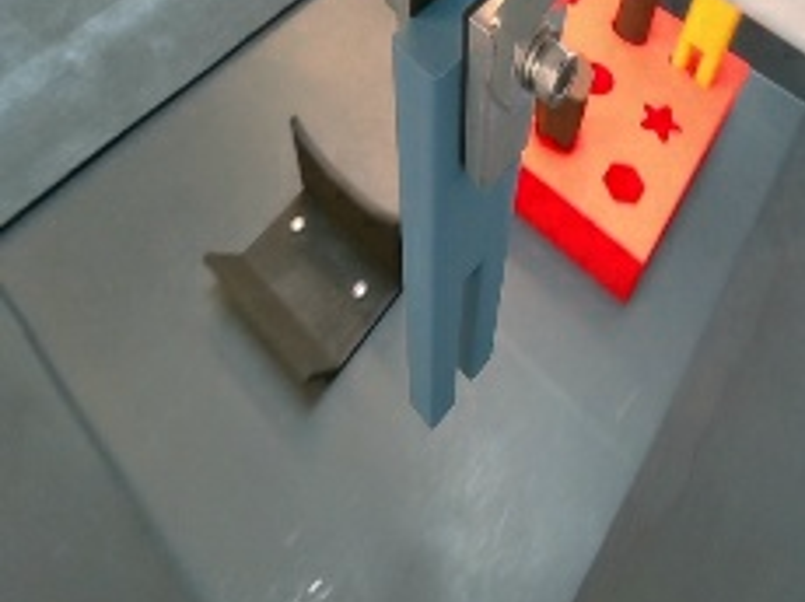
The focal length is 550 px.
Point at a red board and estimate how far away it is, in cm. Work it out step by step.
Position in the image: (649, 127)
Edges: (552, 238), (670, 19)
Size in the image = √((670 - 552)² + (238 - 19)²) = 249 px
True size ≈ 22.8 cm
Depth = focal length · true size / size in the image = 550 · 22.8 / 249 = 50.4 cm
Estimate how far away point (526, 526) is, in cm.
38.1
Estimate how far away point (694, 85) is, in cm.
51.3
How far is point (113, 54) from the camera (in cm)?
52.2
